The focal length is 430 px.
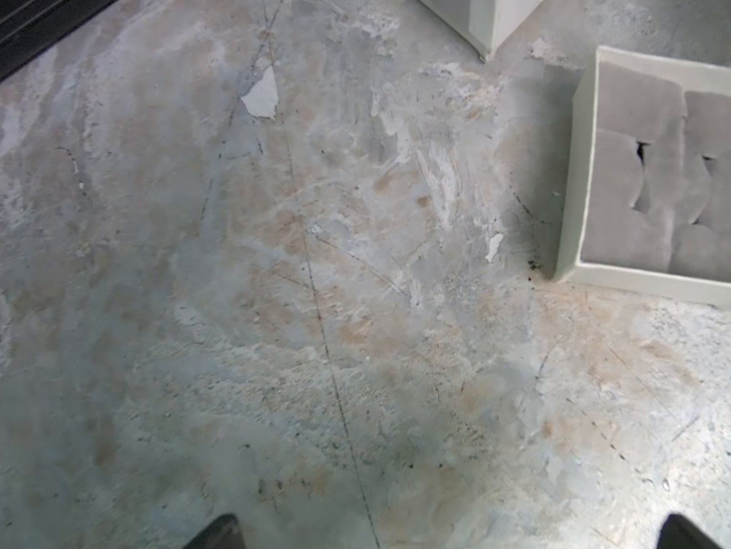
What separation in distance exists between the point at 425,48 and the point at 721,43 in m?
0.125

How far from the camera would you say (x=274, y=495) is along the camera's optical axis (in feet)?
0.535

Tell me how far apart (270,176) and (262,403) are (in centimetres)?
8.3

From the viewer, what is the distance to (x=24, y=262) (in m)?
0.201

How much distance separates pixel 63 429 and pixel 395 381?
0.409ft

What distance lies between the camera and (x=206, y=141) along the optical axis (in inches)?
7.66

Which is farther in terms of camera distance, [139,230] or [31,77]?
[31,77]

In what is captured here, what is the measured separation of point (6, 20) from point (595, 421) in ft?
0.858

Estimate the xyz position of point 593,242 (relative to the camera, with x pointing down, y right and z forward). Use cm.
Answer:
(-1.0, 7.7, 13.4)

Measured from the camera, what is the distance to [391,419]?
0.521 ft

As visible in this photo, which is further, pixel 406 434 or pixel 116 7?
pixel 116 7

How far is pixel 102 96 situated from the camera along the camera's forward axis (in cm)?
20.8

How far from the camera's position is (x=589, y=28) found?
171mm

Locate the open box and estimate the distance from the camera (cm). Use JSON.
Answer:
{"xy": [680, 288], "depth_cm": 12.8}

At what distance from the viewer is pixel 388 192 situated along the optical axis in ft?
0.574

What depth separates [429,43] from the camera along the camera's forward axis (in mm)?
183

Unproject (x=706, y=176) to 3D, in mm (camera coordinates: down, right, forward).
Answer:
(-33, 122, 136)

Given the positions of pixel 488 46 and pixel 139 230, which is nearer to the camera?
pixel 488 46
